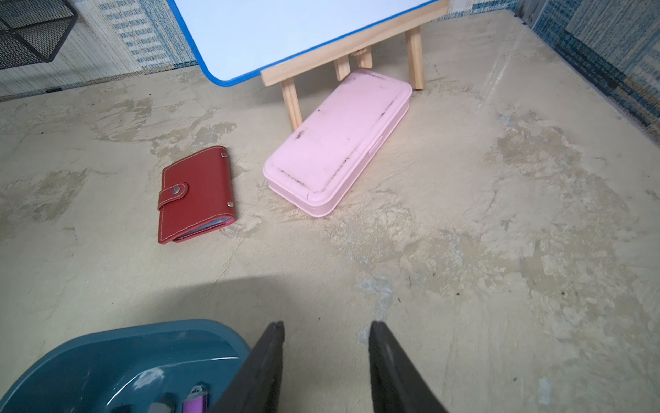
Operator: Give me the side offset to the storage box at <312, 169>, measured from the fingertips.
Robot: left 16 mm
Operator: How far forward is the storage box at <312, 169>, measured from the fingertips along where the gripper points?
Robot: 168 mm
